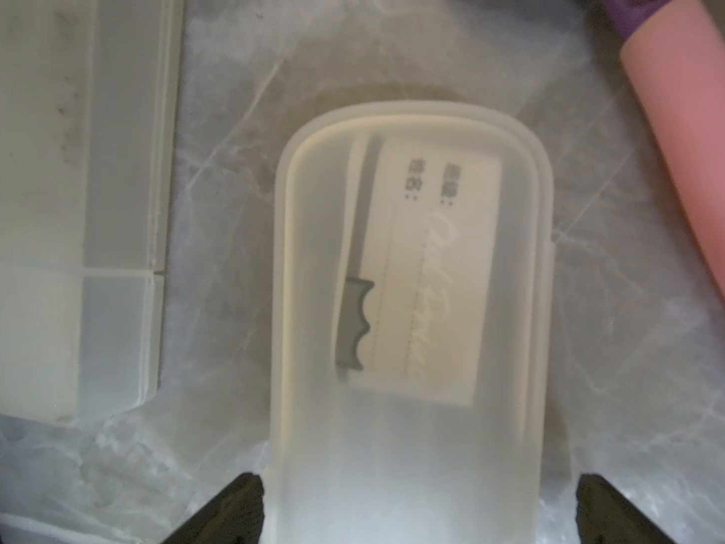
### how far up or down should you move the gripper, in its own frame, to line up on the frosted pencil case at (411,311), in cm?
up: 4

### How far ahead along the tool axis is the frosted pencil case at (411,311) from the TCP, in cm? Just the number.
3

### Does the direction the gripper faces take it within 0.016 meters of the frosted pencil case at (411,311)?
No.

